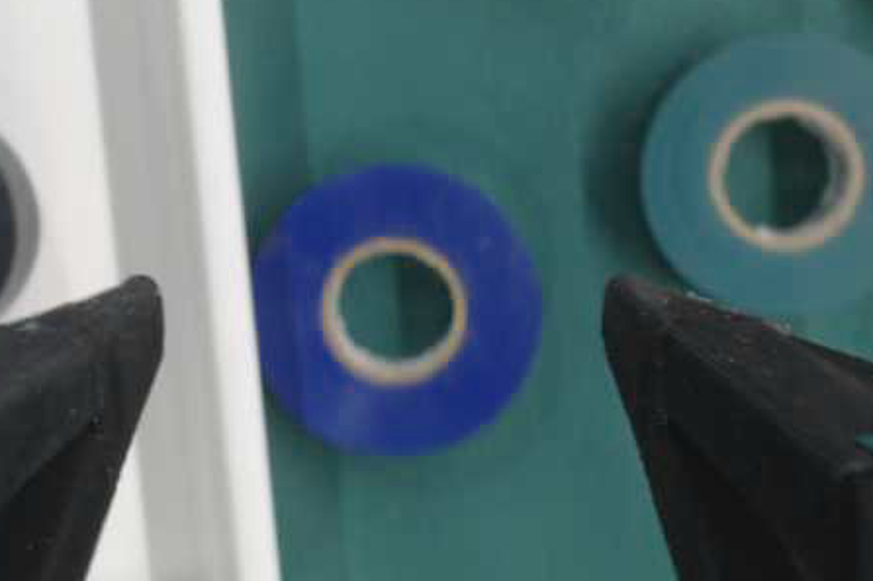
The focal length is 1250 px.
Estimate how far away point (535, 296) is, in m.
0.32
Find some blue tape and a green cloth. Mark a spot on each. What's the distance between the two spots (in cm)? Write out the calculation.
Blue tape: pixel (427, 208), depth ≈ 31.5 cm
Green cloth: pixel (509, 63), depth ≈ 32.8 cm
Difference in the image plane ≈ 4.5 cm
Depth difference = 32.8 - 31.5 = 1.3 cm
Distance = sqrt(difference in the image plane^2 + depth difference^2) = sqrt(4.5^2 + 1.3^2) = 4.7 cm
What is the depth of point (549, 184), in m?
0.33
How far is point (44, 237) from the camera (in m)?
0.34
